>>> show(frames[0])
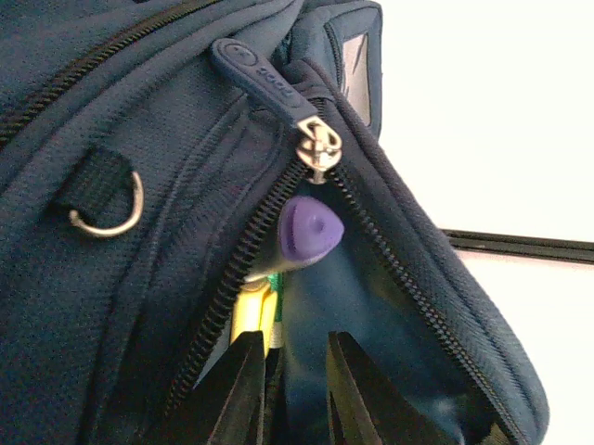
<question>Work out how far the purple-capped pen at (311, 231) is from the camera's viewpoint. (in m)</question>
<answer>Approximately 0.087 m.</answer>
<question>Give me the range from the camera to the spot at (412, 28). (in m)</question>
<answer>Approximately 0.436 m.</answer>
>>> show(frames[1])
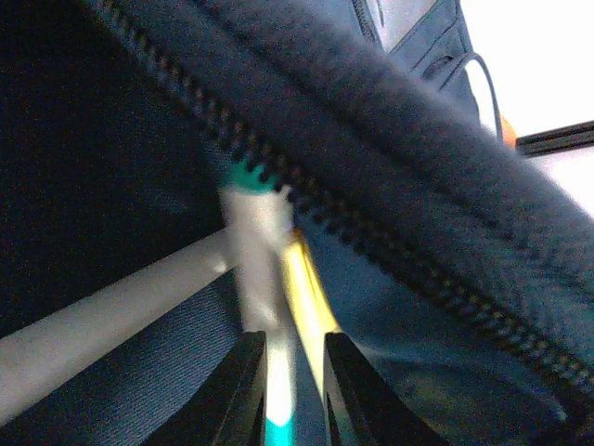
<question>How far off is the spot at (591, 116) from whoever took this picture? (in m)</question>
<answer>Approximately 0.561 m.</answer>
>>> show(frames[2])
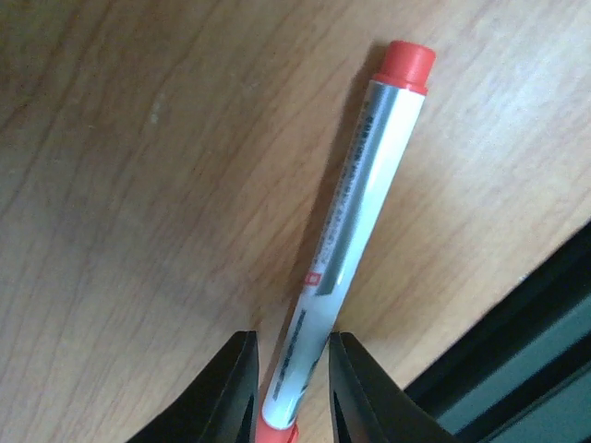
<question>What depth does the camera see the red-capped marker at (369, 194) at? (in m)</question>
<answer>Approximately 0.074 m.</answer>
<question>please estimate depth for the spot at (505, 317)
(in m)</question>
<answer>Approximately 0.098 m.</answer>
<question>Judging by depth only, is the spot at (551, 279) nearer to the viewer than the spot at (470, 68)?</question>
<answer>No.</answer>
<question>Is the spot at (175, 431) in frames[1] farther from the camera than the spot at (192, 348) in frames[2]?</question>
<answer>No.</answer>
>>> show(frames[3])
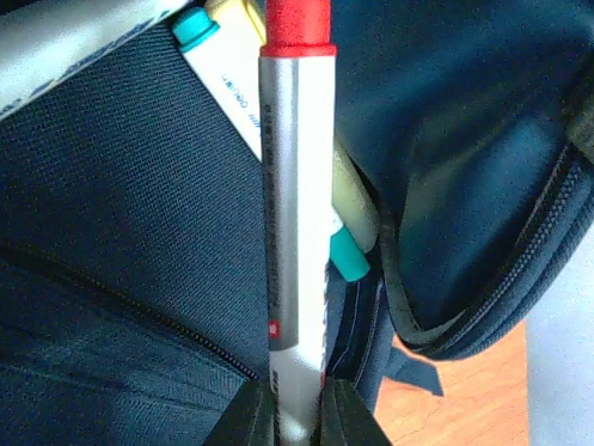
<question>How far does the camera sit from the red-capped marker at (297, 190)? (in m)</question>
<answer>Approximately 0.072 m.</answer>
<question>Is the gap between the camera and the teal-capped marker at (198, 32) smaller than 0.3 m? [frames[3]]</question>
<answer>Yes.</answer>
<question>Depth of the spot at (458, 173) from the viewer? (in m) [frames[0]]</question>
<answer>Approximately 0.601 m.</answer>
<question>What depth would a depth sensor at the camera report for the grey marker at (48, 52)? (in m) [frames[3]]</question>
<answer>Approximately 0.083 m.</answer>
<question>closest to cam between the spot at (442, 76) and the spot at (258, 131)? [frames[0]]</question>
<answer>The spot at (258, 131).</answer>
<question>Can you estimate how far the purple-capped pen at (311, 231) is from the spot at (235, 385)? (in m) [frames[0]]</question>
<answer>Approximately 0.038 m.</answer>
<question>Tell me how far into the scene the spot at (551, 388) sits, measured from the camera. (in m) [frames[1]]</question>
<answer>Approximately 0.075 m.</answer>
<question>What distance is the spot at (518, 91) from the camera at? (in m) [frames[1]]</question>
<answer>Approximately 0.554 m.</answer>
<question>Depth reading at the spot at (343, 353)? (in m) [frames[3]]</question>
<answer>Approximately 0.223 m.</answer>
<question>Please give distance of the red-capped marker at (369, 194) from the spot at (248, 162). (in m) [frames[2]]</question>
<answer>Approximately 0.028 m.</answer>
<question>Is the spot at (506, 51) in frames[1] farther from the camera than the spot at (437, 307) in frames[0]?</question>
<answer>Yes.</answer>
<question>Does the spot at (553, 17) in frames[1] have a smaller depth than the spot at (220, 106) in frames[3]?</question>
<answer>No.</answer>
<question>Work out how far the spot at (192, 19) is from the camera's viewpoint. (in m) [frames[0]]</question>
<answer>Approximately 0.091 m.</answer>
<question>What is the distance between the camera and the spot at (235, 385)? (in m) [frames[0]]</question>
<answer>Approximately 0.064 m.</answer>
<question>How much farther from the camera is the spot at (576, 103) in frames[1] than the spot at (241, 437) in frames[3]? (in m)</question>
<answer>0.480 m.</answer>
